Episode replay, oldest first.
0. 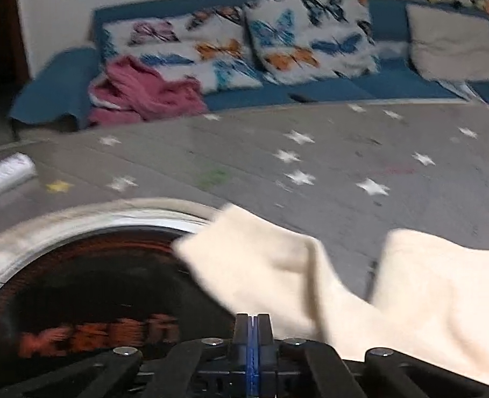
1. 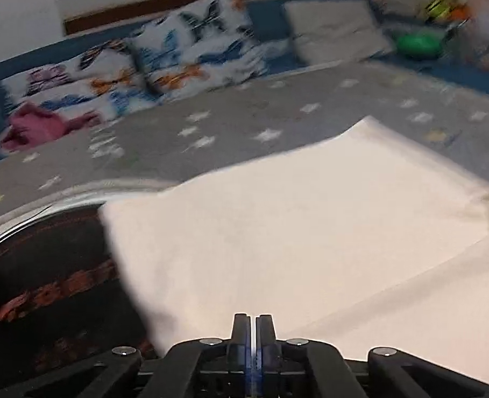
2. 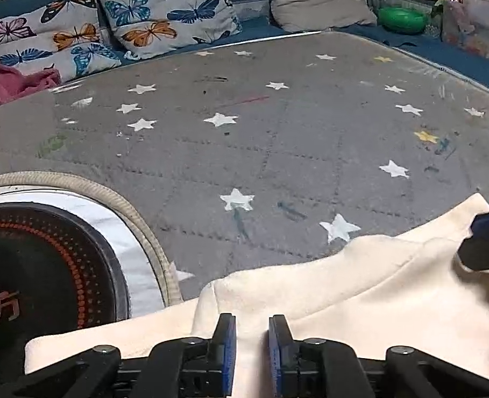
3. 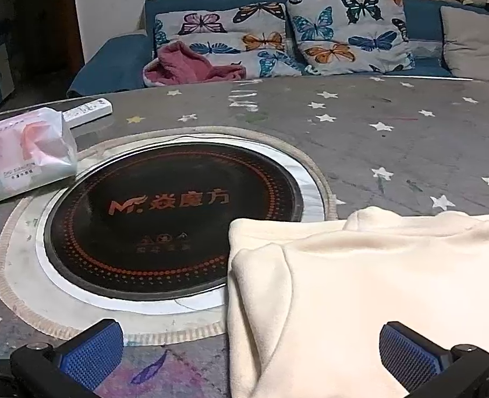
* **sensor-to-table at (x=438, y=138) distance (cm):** 45.4
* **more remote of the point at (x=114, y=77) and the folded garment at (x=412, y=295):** point at (x=114, y=77)
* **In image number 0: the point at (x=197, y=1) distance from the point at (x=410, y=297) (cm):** 173.0
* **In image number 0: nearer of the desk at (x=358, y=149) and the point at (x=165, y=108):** desk at (x=358, y=149)
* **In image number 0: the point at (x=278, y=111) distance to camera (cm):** 54.3
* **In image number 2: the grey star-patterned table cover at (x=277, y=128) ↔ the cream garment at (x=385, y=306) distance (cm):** 20.9
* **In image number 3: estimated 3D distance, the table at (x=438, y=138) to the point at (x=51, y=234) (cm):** 44.7
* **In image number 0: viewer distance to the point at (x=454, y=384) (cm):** 7.2
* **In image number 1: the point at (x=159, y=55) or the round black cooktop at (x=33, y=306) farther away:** point at (x=159, y=55)
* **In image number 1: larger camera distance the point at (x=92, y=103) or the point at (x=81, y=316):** point at (x=92, y=103)
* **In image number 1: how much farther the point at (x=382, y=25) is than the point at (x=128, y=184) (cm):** 191.8
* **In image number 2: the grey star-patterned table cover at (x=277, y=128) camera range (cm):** 34.7
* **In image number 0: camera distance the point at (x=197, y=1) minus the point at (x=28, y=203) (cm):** 127.6
